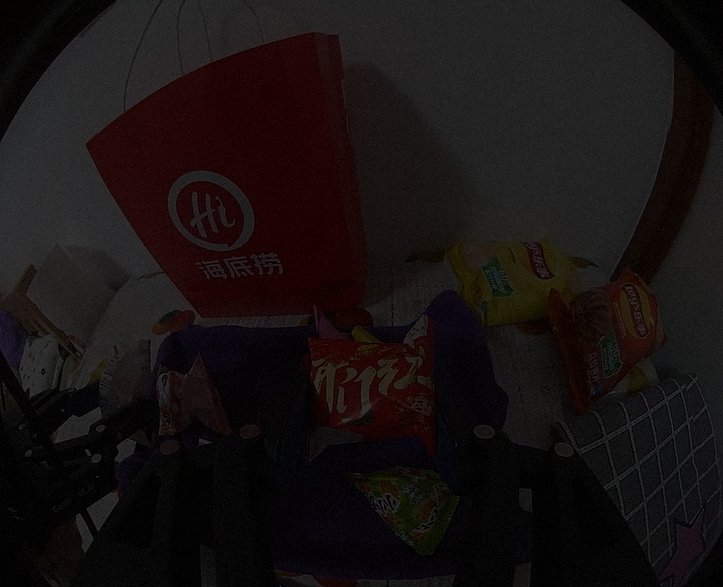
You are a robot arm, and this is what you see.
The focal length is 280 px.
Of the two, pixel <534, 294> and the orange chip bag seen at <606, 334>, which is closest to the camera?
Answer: The orange chip bag seen at <606, 334>.
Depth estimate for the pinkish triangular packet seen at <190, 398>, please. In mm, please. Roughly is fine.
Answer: Approx. 193 mm.
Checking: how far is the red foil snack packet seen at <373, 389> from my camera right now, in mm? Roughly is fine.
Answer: Approx. 93 mm.
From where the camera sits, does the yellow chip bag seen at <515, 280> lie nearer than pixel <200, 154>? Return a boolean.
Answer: False
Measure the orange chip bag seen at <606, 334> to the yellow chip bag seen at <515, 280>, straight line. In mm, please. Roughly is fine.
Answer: Approx. 115 mm.
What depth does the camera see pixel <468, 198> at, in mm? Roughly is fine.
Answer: Approx. 311 mm.
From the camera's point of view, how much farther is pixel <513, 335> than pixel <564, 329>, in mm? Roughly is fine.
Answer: Approx. 48 mm.
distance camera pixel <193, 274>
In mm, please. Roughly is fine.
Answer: Approx. 258 mm.
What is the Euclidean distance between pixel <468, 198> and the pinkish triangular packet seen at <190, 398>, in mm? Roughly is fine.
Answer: Approx. 367 mm.
